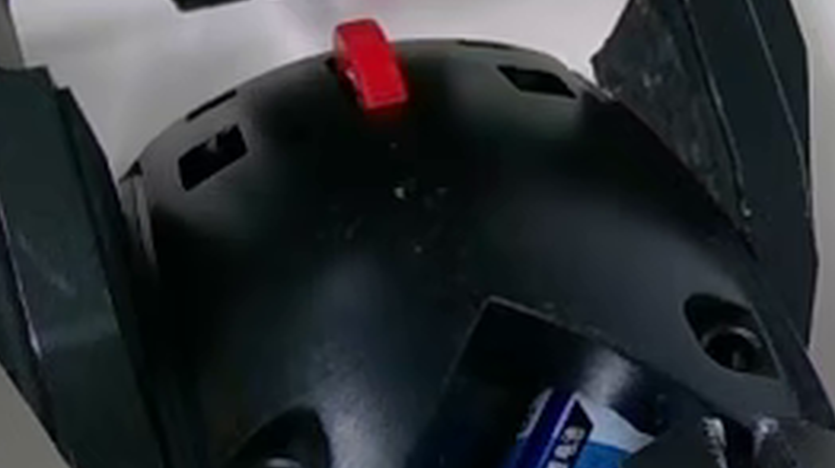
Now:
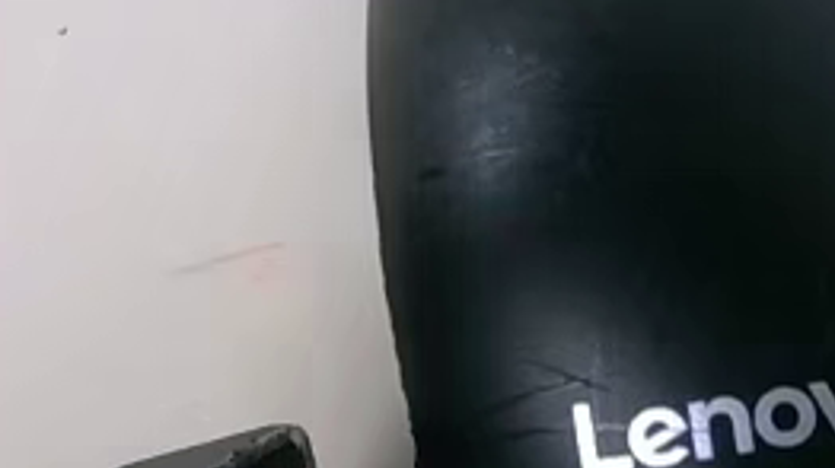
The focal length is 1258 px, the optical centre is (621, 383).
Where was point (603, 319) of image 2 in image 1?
moved
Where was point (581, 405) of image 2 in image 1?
moved
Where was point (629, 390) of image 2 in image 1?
moved
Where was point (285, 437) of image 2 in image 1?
on the gripper
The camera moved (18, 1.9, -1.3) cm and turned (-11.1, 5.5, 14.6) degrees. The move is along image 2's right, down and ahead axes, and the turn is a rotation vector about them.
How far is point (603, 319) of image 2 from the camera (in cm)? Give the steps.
Match in image 1: it moved, so can't triangulate
Depth by eye ≈ 9.5 cm
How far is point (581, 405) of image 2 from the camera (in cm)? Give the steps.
Match in image 1: it moved, so can't triangulate
Depth by eye ≈ 9.3 cm
